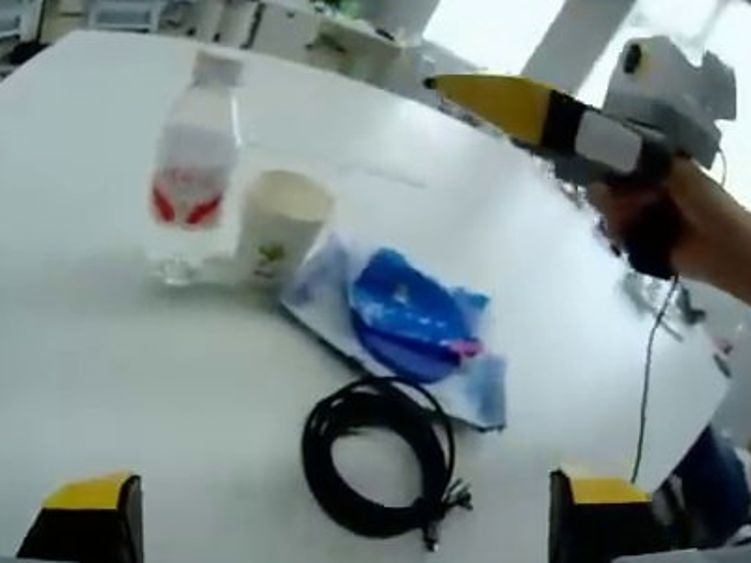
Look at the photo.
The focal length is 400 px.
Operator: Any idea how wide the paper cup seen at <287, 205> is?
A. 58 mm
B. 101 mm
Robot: A
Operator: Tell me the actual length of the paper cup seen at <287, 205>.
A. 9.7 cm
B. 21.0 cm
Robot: A
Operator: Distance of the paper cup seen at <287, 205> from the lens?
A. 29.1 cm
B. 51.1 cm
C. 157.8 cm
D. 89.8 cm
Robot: A
